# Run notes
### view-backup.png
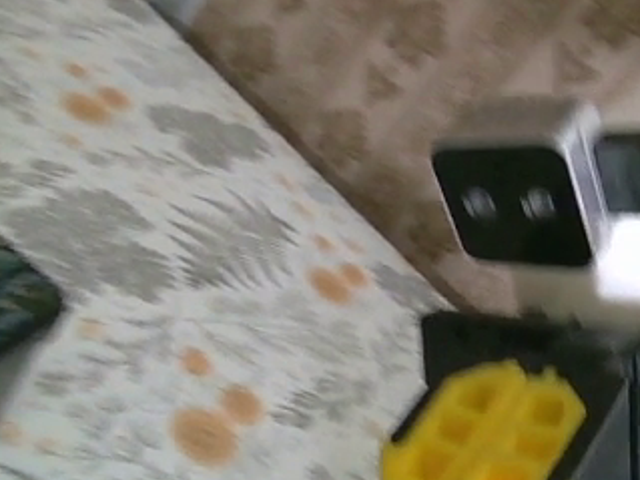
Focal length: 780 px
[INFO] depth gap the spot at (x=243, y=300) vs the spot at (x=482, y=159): 36 cm.
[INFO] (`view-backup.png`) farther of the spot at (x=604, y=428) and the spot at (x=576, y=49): The spot at (x=576, y=49).
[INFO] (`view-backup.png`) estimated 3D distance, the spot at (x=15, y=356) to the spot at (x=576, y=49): 55 cm.
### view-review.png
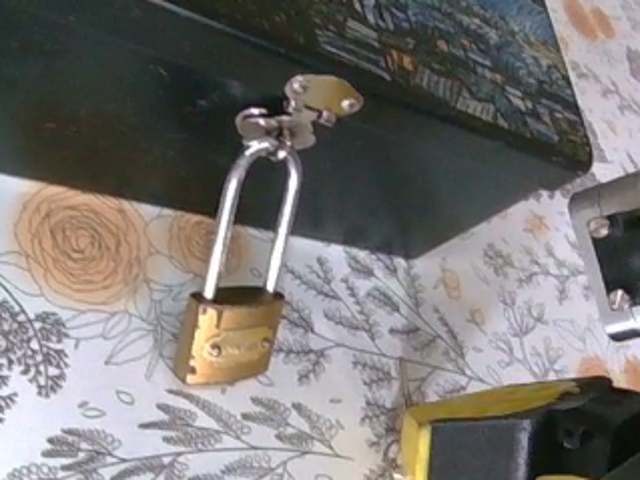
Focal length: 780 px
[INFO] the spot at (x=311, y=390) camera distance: 26 cm.
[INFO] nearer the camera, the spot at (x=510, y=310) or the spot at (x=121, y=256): The spot at (x=121, y=256).
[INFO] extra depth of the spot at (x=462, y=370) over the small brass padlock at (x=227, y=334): 9 cm.
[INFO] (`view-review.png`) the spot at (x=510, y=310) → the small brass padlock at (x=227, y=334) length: 17 cm.
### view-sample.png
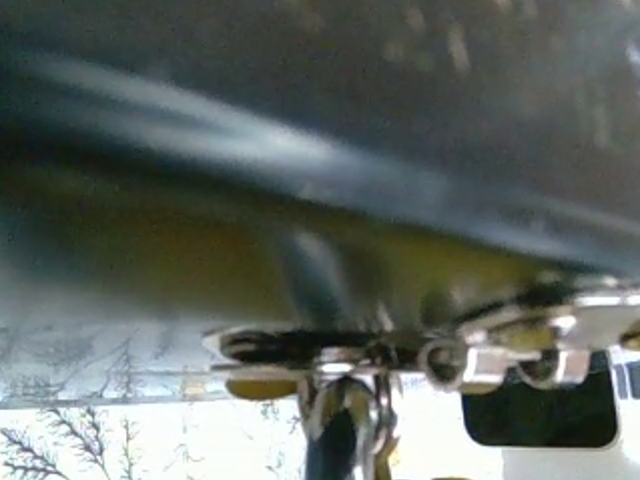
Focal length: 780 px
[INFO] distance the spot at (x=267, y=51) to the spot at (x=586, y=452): 18 cm.
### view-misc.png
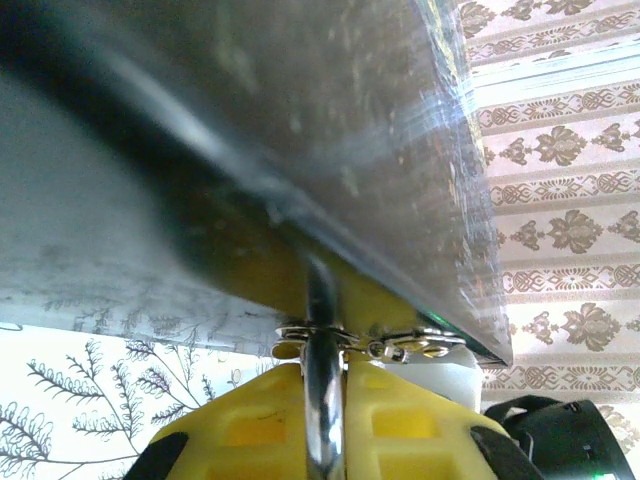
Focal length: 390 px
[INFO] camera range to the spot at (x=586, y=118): 61 cm.
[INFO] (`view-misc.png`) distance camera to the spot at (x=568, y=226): 59 cm.
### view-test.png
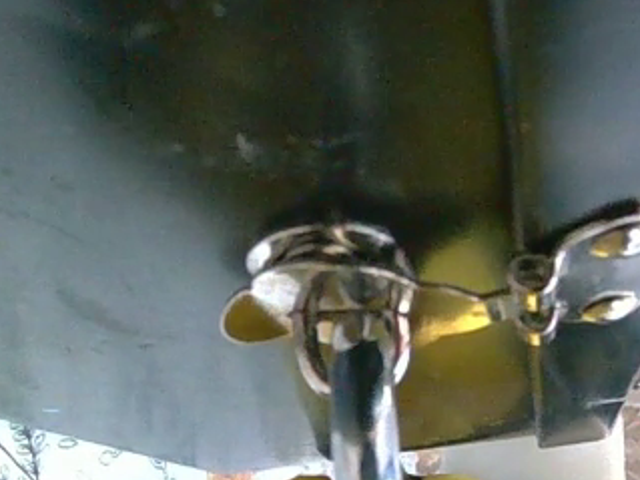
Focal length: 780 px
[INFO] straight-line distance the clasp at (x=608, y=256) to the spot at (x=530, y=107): 2 cm.
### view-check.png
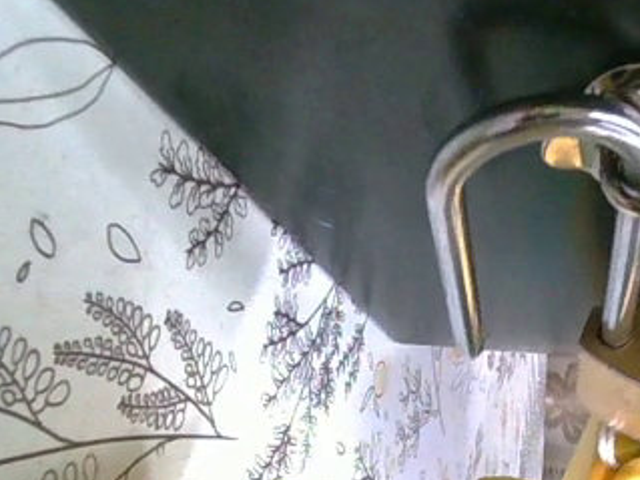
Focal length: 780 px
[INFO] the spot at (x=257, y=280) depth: 12 cm.
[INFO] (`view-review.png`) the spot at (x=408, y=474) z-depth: 24 cm.
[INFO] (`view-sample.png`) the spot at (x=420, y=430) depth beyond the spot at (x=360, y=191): 30 cm.
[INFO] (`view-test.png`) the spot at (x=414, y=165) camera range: 6 cm.
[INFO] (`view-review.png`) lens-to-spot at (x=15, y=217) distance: 22 cm.
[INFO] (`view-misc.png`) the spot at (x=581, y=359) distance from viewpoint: 55 cm.
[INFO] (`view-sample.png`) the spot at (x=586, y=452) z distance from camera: 19 cm.
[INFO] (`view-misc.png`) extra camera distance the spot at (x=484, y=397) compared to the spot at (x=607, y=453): 37 cm.
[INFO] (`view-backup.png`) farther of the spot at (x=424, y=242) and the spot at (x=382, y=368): The spot at (x=424, y=242).
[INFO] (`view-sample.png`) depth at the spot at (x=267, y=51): 4 cm.
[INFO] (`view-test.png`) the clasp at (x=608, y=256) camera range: 7 cm.
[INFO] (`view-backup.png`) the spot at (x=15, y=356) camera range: 32 cm.
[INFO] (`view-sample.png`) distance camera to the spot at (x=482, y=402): 20 cm.
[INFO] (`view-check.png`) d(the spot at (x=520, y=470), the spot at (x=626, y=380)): 37 cm.
